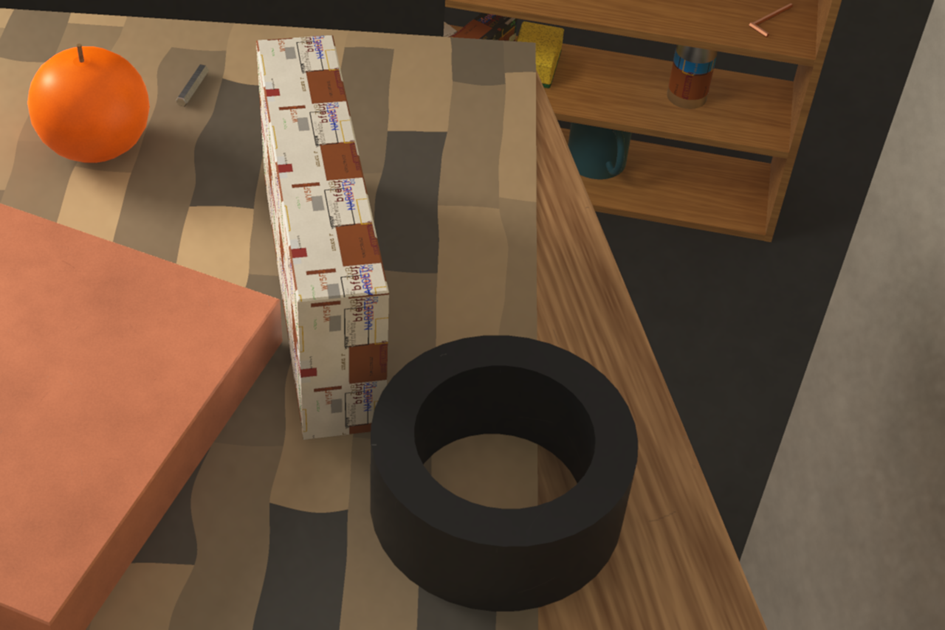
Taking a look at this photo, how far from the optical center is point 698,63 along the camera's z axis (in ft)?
6.053

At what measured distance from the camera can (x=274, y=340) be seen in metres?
0.683

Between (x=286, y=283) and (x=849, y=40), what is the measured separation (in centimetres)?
182.0

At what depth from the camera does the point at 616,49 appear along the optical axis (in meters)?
2.243

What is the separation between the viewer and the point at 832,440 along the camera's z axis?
1.134 metres

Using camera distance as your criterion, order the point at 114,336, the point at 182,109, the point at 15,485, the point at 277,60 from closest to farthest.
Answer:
the point at 15,485
the point at 114,336
the point at 277,60
the point at 182,109

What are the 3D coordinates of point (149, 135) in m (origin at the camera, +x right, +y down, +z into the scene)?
(-0.177, -0.099, 0.792)

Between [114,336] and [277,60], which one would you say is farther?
[277,60]

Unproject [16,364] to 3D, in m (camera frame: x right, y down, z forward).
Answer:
(-0.201, 0.022, 0.636)

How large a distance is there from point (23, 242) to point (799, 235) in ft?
4.757

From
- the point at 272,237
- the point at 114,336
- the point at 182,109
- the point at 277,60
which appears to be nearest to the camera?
the point at 114,336

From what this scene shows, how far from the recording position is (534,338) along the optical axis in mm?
706

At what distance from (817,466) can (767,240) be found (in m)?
0.835

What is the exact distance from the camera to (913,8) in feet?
7.762

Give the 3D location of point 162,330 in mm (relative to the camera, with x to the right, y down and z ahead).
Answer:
(-140, 7, 654)

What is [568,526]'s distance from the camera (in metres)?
0.573

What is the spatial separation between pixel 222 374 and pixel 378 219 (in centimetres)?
15.4

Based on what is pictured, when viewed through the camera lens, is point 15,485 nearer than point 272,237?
Yes

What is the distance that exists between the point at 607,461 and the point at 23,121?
0.399 metres

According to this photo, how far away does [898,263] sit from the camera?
3.265 ft

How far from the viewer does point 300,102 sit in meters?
0.674

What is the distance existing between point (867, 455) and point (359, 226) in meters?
0.591

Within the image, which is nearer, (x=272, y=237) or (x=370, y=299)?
(x=370, y=299)
